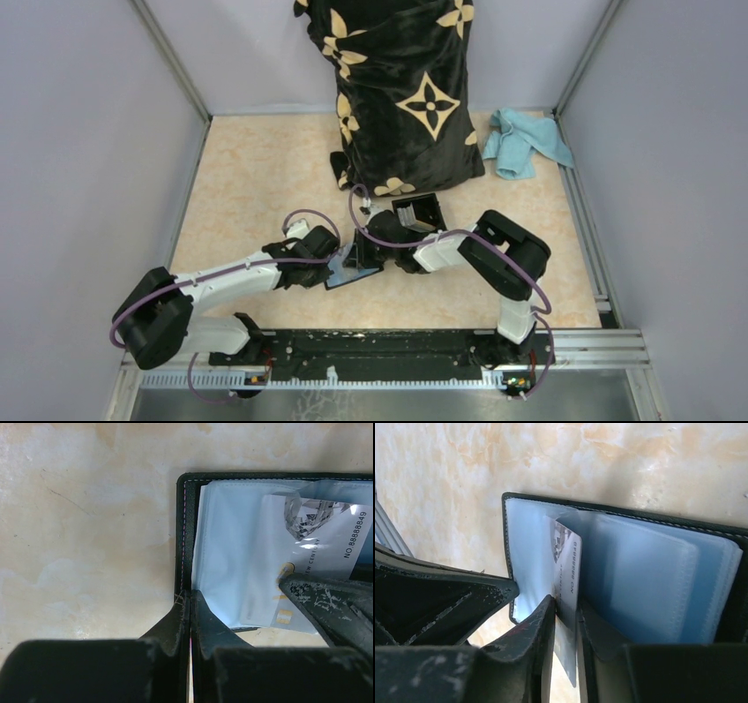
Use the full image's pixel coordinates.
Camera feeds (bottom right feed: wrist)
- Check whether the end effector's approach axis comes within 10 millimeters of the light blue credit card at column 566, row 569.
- No.
